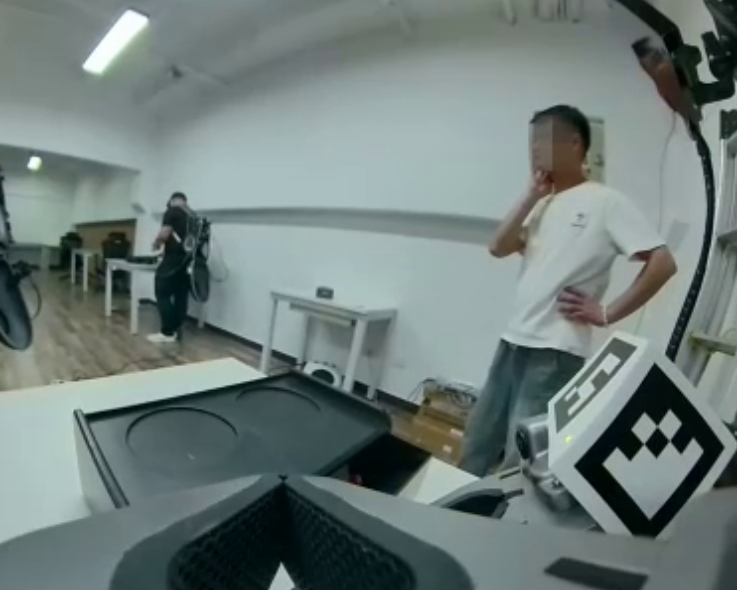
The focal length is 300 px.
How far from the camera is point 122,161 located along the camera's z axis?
3207 mm

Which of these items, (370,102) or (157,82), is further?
(157,82)

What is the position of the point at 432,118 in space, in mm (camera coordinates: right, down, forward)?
(507, -1273, 2131)

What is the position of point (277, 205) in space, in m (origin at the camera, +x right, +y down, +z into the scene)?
(-0.815, -0.853, 2.688)

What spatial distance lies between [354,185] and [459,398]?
1.729 metres

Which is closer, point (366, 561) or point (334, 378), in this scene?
point (366, 561)

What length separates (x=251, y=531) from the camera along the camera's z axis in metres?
0.068

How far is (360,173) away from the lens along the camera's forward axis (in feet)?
7.743

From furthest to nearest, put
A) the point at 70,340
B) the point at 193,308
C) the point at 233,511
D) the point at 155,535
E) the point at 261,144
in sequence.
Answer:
the point at 193,308, the point at 261,144, the point at 70,340, the point at 233,511, the point at 155,535

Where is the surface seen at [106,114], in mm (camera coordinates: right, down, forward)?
(-3308, -2658, 2808)

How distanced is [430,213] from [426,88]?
0.967 m

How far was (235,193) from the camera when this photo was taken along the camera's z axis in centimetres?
289.9

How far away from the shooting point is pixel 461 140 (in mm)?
2064

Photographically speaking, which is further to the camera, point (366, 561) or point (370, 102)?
point (370, 102)

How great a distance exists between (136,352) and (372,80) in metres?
3.064

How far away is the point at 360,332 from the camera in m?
1.911

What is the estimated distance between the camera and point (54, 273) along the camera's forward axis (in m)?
3.578

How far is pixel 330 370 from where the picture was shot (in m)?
2.198

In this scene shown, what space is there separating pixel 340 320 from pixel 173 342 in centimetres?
180.9

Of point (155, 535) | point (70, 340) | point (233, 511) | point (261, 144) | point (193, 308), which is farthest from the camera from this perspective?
point (193, 308)

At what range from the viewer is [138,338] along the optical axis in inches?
92.38

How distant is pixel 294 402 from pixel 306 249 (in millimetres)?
2418

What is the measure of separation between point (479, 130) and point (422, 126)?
407 millimetres
